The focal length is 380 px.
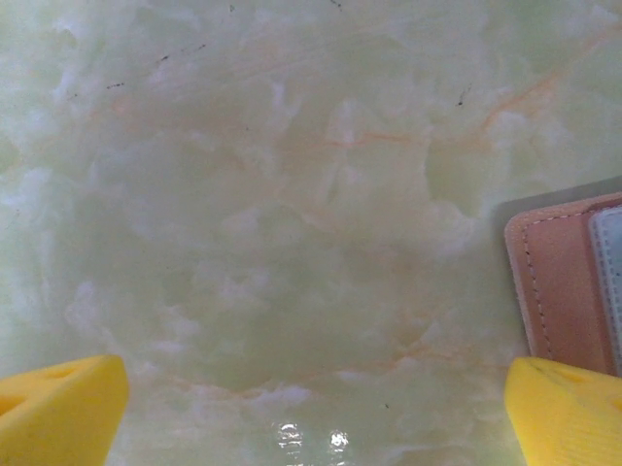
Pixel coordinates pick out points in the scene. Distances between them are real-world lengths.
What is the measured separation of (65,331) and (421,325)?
0.340 ft

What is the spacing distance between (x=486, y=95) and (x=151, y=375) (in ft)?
0.389

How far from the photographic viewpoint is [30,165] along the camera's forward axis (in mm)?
116

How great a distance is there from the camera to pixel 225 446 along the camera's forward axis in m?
0.106

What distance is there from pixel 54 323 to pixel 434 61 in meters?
0.132

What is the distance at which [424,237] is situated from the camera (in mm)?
98

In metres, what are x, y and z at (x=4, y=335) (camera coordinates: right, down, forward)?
(-0.095, 0.032, 0.117)

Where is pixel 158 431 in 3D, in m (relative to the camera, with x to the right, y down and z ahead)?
(-0.044, 0.057, 0.109)

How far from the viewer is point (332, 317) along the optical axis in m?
0.101

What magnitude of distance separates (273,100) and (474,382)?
9.0 cm

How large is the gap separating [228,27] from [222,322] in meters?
0.083

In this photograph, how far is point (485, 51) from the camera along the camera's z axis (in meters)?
0.096

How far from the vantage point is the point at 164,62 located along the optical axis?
0.358ft

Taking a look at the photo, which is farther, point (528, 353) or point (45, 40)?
point (45, 40)

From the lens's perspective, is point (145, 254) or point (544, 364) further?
point (145, 254)

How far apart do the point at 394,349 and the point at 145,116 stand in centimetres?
9.5

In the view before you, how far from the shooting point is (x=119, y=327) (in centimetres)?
11.1

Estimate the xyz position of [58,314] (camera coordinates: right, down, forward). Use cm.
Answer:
(-7.6, 2.5, 11.4)

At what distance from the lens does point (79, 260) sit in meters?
0.113

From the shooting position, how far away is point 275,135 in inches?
4.09

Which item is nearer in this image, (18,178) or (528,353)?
(528,353)
